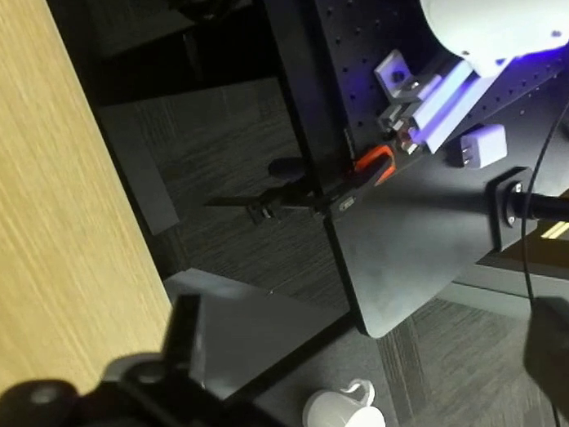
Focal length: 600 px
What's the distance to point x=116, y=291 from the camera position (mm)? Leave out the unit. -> 447
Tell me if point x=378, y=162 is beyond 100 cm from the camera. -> no
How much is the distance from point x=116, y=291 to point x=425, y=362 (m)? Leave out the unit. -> 1.679
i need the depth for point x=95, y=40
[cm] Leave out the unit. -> 113.1
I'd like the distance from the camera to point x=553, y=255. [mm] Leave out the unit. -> 1609
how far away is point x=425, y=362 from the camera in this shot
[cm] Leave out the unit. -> 196.0
